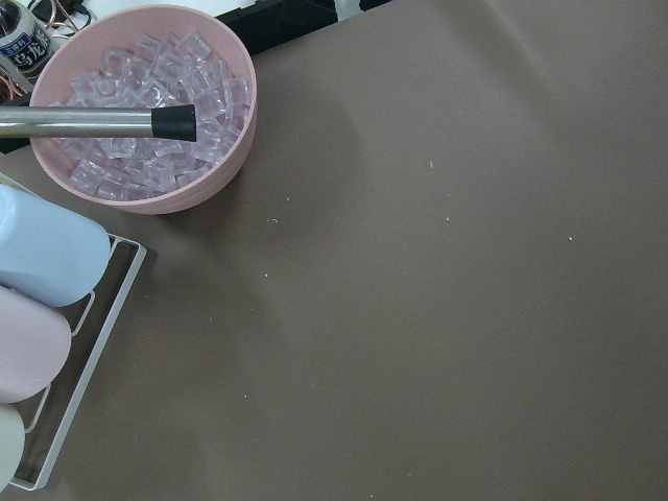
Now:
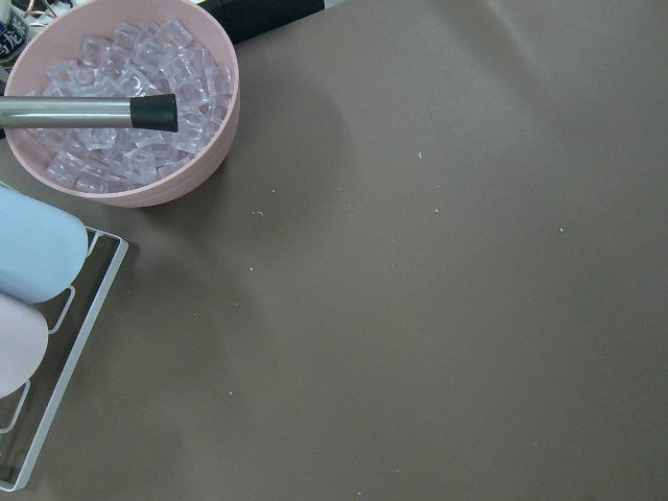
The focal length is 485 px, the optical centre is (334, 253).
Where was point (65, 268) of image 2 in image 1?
[90, 272]
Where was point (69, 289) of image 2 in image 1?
[90, 294]
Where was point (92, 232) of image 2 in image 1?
[112, 238]
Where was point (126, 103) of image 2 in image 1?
[148, 114]
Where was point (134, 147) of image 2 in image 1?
[153, 156]
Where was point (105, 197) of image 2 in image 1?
[125, 205]
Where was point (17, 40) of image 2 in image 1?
[40, 51]
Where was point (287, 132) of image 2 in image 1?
[301, 141]
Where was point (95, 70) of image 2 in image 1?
[116, 81]
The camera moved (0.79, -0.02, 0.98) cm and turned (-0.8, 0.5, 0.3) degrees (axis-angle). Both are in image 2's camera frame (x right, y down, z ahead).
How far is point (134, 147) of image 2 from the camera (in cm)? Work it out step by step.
In image 1: (153, 156)
Lens distortion: small
Without the rotation = (153, 156) rotated by (0.8, -0.5, -0.3) degrees = (147, 150)
Shift in x = 147 − 134 = 13 px
Pixels from centre = 147 − 334 = -187 px
Depth = (focal length × move right − pixels from centre × move ahead) ÷ shift = (485 × 0.79 − (-187) × 0.98) ÷ 13 = (383.15 − (-183.26)) ÷ 13 = 566.41 ÷ 13 = 43.6 cm
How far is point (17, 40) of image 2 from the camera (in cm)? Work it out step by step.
In image 1: (40, 51)
Lens distortion: small
Without the rotation = (40, 51) rotated by (0.8, -0.5, -0.3) degrees = (31, 43)
Shift in x = 31 − 17 = 14 px
Pixels from centre = 31 − 334 = -303 px
Depth = (focal length × move right − pixels from centre × move ahead) ÷ shift = (485 × 0.79 − (-303) × 0.98) ÷ 14 = (383.15 − (-296.94)) ÷ 14 = 680.09 ÷ 14 = 48.6 cm
